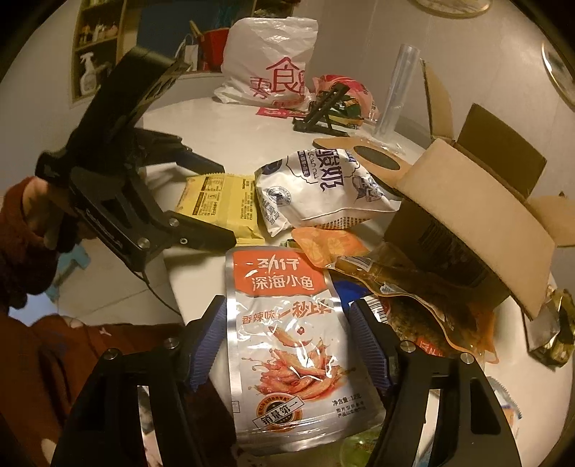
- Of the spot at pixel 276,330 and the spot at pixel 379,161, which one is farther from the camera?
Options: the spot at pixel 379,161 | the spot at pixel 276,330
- the spot at pixel 379,161
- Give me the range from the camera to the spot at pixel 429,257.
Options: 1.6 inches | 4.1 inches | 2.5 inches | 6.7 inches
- 6.7 inches
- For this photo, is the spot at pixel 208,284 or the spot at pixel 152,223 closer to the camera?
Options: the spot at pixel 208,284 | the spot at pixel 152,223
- the spot at pixel 152,223
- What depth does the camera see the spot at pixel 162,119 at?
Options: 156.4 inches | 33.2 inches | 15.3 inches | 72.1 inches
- 15.3 inches
